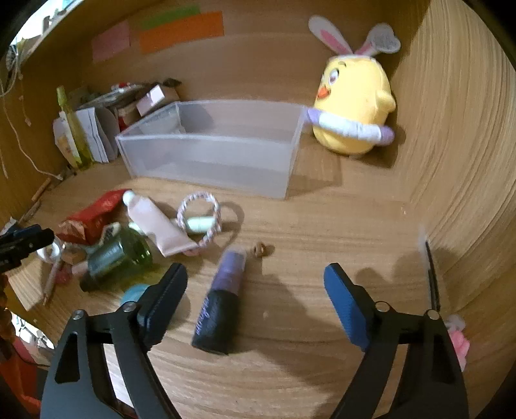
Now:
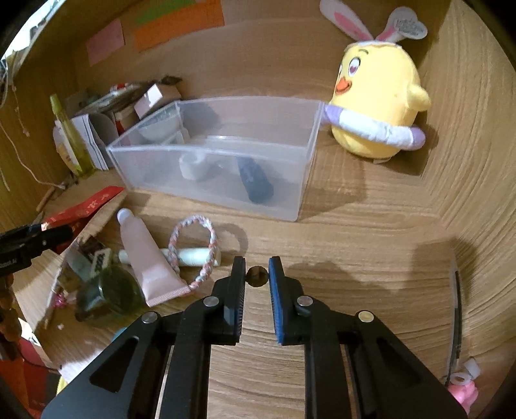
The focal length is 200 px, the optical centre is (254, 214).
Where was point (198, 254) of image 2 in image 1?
[204, 221]
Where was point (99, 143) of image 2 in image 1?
[102, 136]
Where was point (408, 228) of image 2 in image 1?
[379, 207]
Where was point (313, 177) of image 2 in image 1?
[297, 168]
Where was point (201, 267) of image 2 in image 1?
[206, 231]
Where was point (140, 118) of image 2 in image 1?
[142, 115]
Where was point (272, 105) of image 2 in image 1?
[263, 108]
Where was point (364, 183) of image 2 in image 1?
[341, 173]
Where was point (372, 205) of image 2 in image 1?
[347, 189]
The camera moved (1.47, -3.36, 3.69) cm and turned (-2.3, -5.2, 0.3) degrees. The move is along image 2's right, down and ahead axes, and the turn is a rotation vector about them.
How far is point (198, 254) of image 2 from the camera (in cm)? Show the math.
In image 1: (204, 221)
Lens distortion: small
Corrected for the turn = (204, 221) rotated by (2.3, 5.2, -0.3) degrees = (223, 213)
Disparity in y = 213 - 254 = -41 px
Pixels from centre = 213 - 214 = -1 px
Depth = (focal length × move down - pixels from centre × move ahead) / disparity = (200 × (-3.36) - (-1) × 3.69) / (-41) = (-672 - (-3.69)) / (-41) = -668.31 / (-41) = 16.3 cm
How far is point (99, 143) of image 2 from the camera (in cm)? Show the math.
In image 1: (102, 136)
Lens distortion: too large to triangulate
Depth by eye ≈ 28.0 cm
